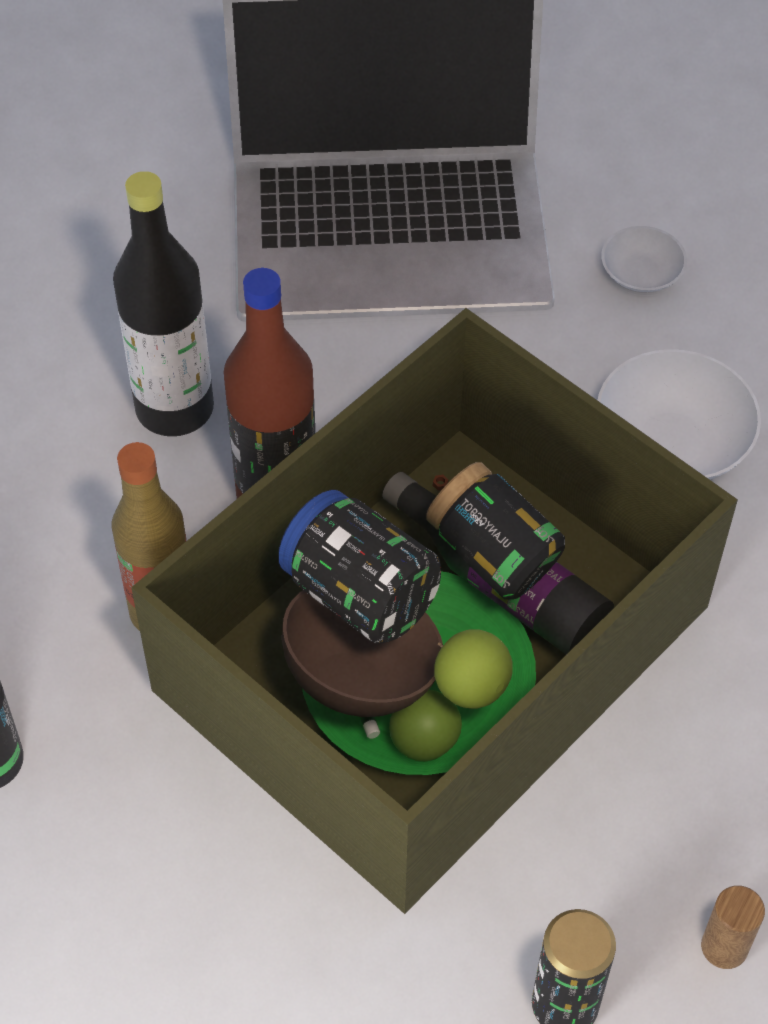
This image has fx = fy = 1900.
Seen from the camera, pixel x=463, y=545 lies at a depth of 1.58 m.
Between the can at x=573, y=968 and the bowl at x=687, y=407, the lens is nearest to the can.
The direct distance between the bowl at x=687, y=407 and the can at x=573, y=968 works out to 0.64 m.
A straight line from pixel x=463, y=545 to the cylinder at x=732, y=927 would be 0.37 m long.
